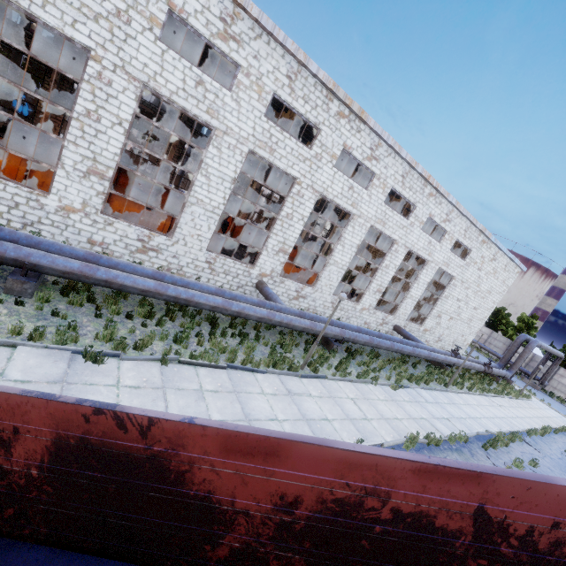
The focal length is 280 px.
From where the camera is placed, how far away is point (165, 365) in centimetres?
770

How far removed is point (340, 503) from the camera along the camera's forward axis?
1981 mm

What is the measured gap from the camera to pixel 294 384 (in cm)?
988

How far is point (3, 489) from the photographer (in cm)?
225

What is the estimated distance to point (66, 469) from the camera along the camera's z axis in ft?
7.06

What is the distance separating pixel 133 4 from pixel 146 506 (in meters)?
13.6

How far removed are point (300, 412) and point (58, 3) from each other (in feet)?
47.4

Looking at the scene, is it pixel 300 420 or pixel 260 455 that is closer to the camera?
pixel 260 455

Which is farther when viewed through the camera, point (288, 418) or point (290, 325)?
point (290, 325)

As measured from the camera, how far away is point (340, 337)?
46.1 feet

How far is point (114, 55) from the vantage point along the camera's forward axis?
9609 millimetres

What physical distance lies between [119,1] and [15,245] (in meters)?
8.50

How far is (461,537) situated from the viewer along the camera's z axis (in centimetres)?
194

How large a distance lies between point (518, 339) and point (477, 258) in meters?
11.0

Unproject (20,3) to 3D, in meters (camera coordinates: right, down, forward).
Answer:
(-7.69, -8.19, 8.30)

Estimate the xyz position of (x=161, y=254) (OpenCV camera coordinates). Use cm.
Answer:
(-558, -132, 1298)

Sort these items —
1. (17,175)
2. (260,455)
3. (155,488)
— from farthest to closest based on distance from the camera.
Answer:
(17,175) > (155,488) > (260,455)

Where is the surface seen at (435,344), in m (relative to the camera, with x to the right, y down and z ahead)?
(15.09, 6.08, 28.00)

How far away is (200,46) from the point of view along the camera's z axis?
15.6 m

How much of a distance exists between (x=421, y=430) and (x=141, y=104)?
98.9 ft

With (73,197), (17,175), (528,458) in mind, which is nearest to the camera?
(73,197)

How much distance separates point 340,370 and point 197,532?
11456 millimetres

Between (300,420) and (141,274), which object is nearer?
(300,420)
